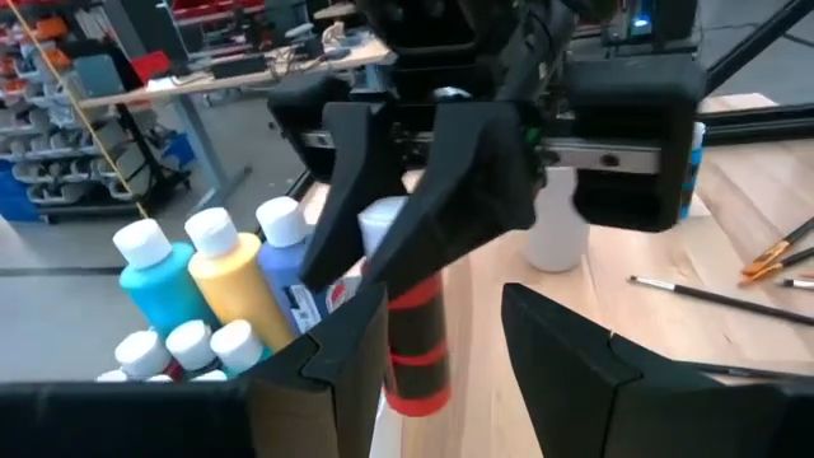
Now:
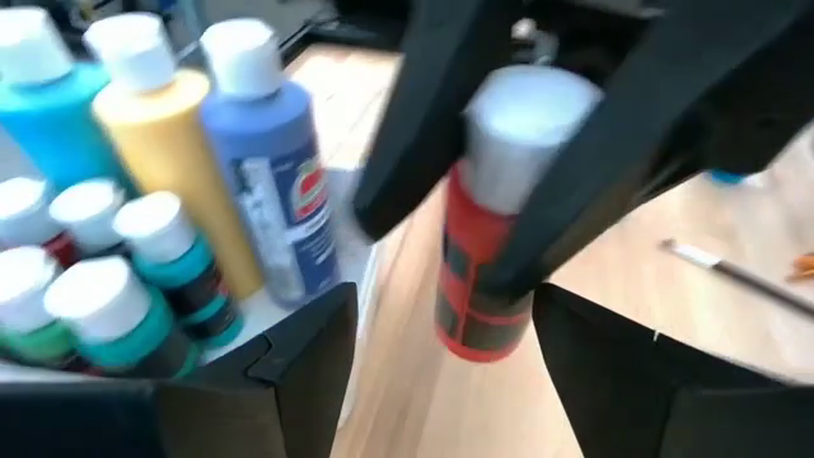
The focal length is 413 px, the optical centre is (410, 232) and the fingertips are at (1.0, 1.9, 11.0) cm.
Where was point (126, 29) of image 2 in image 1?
[209, 218]
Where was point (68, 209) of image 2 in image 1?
[176, 343]
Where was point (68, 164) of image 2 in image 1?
[172, 314]
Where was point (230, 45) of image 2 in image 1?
[274, 216]
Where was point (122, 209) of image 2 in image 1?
[213, 335]
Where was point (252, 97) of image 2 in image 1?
[290, 245]
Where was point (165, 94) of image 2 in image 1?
[235, 253]
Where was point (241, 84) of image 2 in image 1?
[282, 238]
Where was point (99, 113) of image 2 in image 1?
[191, 273]
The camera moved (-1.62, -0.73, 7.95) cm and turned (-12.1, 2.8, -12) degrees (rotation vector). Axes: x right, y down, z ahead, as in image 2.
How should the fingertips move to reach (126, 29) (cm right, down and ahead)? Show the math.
Match in image 1: (209, 218)
Lens distortion: small
Without the rotation = (209, 218) rotated by (12.1, -2.8, 12) degrees = (192, 80)
Parallax in x = 192 - 126 = 66 px
Pixels from centre = 192 - 410 = -218 px
Depth = (focal length * move right - pixels from centre * move ahead) / parallax = (413 * (-1.62) - (-218) * 7.95) / 66 = (-669.06 - (-1733.1)) / 66 = 1064.04 / 66 = 16.1 cm
Right of the camera ≈ -11.2 cm
Down from the camera ≈ -8.0 cm
From the fingertips = (right, down, depth) - fingertips = (-11.2, -8.0, 16.1) - (1.0, 1.9, 11.0) = (-12.2, -9.9, 5.1) cm
Would closing now pinch that exact spot? no
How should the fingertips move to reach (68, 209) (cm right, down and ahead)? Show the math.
Match in image 1: (176, 343)
Lens distortion: small
Without the rotation = (176, 343) rotated by (12.1, -2.8, 12) degrees = (145, 203)
Parallax in x = 145 - 68 = 77 px
Pixels from centre = 145 - 410 = -265 px
Depth = (focal length * move right - pixels from centre * move ahead) / parallax = (413 * (-1.62) - (-265) * 7.95) / 77 = (-669.06 - (-2106.75)) / 77 = 1437.69 / 77 = 18.7 cm
Right of the camera ≈ -15.7 cm
Down from the camera ≈ -1.1 cm
From the fingertips = (right, down, depth) - fingertips = (-15.7, -1.1, 18.7) - (1.0, 1.9, 11.0) = (-16.7, -3.0, 7.7) cm
Would closing now pinch that exact spot? no
